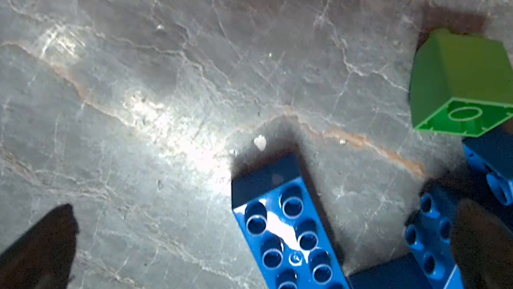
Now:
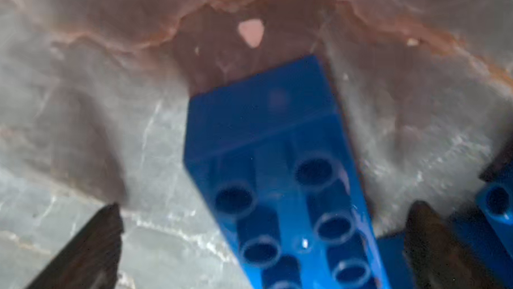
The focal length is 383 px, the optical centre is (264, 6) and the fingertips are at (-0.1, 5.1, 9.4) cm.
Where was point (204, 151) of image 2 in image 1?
[242, 202]
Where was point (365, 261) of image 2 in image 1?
[329, 265]
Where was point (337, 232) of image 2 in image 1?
[311, 244]
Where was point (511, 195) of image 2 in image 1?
[417, 231]
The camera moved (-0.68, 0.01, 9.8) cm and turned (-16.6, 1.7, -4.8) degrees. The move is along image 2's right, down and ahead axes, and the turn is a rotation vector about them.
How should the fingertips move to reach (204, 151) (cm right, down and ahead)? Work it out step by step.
Same point in image 1: (242, 202)
Lens distortion: small, but non-square pixels can throw off triangulation
Depth ≈ 7.4 cm
Right of the camera ≈ -1.2 cm
Down from the camera ≈ 2.6 cm
From the fingertips = (right, down, depth) - fingertips = (-1.2, 2.6, 7.4) - (-0.1, 5.1, 9.4) = (-1.1, -2.5, -2.0) cm
Would closing now pinch that exact spot? no
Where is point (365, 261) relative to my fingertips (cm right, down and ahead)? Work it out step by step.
Same point in image 1: (329, 265)
Lens distortion: small, but non-square pixels can throw off triangulation
Depth ≈ 8.5 cm
Right of the camera ≈ 2.3 cm
Down from the camera ≈ 5.3 cm
From the fingertips = (right, down, depth) - fingertips = (2.3, 5.3, 8.5) - (-0.1, 5.1, 9.4) = (2.4, 0.2, -0.9) cm
Would closing now pinch that exact spot? maybe
